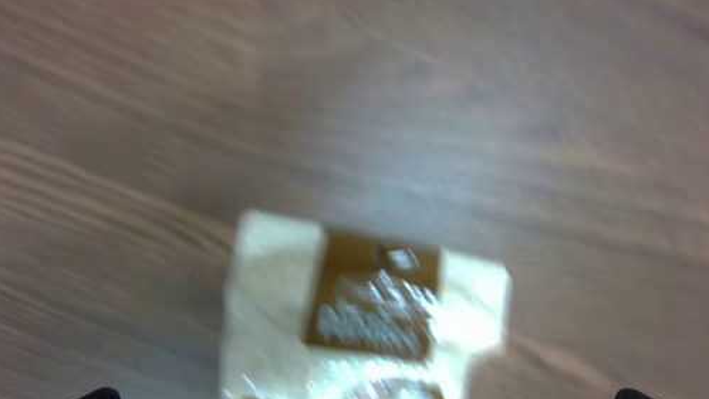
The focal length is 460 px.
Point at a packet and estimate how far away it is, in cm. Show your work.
Pixel: (365, 315)
Opposite edges: (222, 357), (464, 389)
Size in the image = sqrt((464 - 222)^2 + (389 - 357)^2) = 244 px
Real size ≈ 14.2 cm
Depth = focal length * real size / size in the image = 460 * 14.2 / 244 = 26.8 cm
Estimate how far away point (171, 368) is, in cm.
26.0
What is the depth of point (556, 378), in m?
0.287
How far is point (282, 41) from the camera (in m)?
0.245
